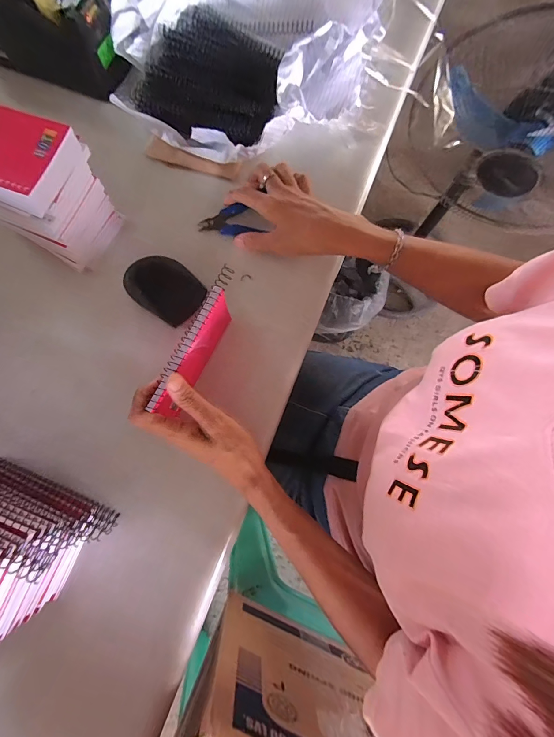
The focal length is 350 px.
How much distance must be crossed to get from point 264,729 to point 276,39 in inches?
29.64

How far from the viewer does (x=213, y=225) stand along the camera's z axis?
0.417 meters

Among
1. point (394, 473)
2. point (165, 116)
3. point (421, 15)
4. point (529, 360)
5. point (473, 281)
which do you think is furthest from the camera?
point (421, 15)

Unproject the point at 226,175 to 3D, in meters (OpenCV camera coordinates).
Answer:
(-0.067, -0.244, 0.432)

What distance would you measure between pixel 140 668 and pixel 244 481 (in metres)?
0.206

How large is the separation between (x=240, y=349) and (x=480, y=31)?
0.565 metres

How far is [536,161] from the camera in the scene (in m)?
0.583

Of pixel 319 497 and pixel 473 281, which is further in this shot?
pixel 319 497

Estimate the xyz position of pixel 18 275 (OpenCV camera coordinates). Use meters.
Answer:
(-0.327, -0.118, 0.409)

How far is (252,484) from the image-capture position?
317 millimetres

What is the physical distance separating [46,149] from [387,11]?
51.2 centimetres

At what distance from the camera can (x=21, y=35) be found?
1.302ft

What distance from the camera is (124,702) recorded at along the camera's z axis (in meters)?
0.312

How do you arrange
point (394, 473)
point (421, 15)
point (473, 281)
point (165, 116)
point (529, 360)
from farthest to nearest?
point (421, 15), point (165, 116), point (473, 281), point (394, 473), point (529, 360)

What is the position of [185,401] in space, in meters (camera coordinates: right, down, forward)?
(-0.083, 0.029, 0.301)

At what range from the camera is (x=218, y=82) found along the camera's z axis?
418 mm

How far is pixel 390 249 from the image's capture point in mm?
363

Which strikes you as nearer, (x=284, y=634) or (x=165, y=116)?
(x=165, y=116)

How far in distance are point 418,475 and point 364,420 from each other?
161 millimetres

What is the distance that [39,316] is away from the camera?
398 mm

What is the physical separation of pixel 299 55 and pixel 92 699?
714 millimetres

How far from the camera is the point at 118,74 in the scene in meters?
0.433

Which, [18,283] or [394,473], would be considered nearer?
[394,473]
